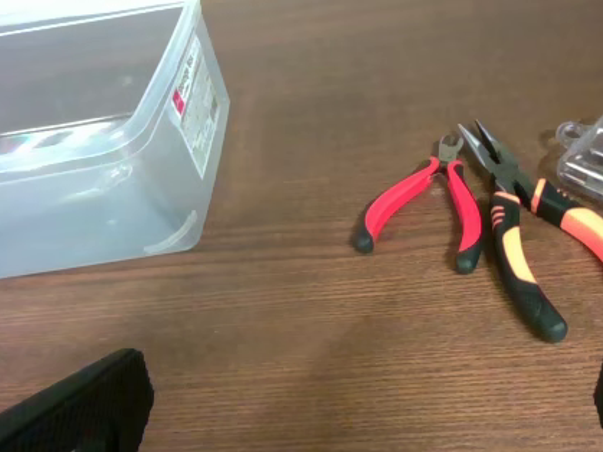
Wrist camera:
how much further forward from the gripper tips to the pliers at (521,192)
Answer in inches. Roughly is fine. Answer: 7 in
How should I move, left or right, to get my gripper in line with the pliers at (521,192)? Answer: right
